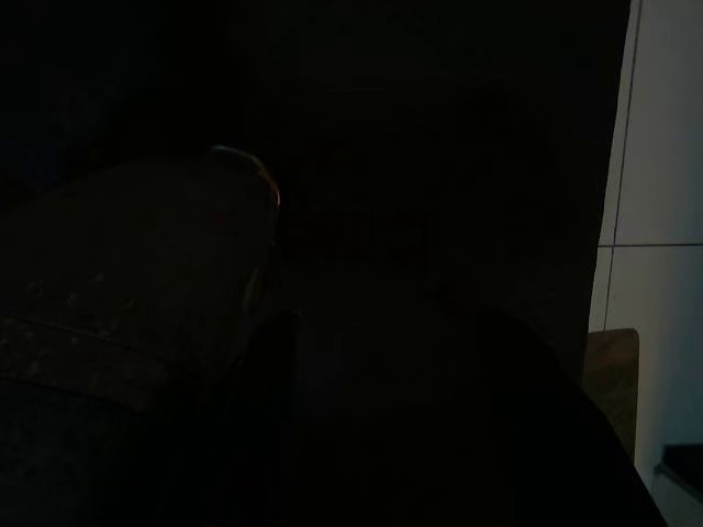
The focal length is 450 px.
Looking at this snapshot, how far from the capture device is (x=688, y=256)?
3.368ft

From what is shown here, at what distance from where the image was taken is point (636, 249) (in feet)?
3.305

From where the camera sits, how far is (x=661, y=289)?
3.377ft

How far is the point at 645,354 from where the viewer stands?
3.426ft
